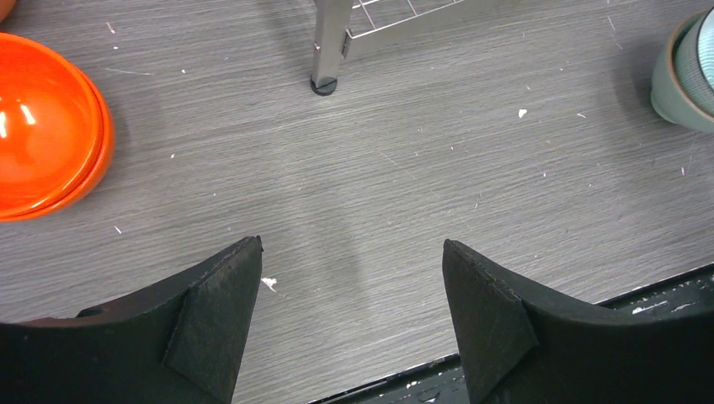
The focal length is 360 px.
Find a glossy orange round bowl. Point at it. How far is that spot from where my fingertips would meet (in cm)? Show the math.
Where the fingertips would meet: at (350, 248), depth ≈ 14.9 cm
Glossy orange round bowl: at (50, 111), depth ≈ 24.1 cm
Forward = object depth − fingertip depth = 24.1 − 14.9 = 9.2 cm
Right of the fingertips ≈ -20.2 cm
Down from the fingertips ≈ -8.0 cm
Distance = √(forward² + right² + down²) = √(9.2² + (-20.2)² + (-8.0)²) = 23.6 cm
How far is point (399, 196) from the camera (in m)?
0.316
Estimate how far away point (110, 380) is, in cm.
6.0
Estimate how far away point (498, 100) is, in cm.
34.4
